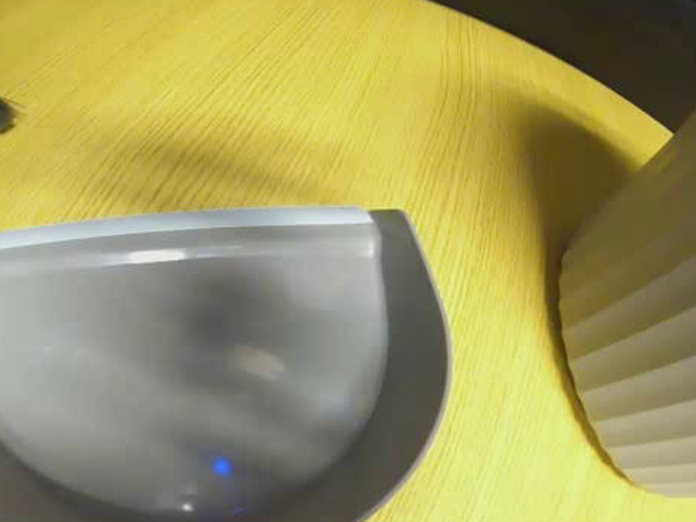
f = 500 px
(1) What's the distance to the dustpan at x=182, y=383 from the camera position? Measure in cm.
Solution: 15.1
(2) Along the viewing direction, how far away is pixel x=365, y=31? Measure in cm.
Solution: 33.1
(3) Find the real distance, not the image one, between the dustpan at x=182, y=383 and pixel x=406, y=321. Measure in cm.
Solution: 8.4
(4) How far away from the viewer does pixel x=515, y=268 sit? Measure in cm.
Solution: 24.7
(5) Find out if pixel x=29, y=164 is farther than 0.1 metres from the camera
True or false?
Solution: True
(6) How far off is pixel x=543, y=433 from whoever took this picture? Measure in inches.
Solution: 8.2
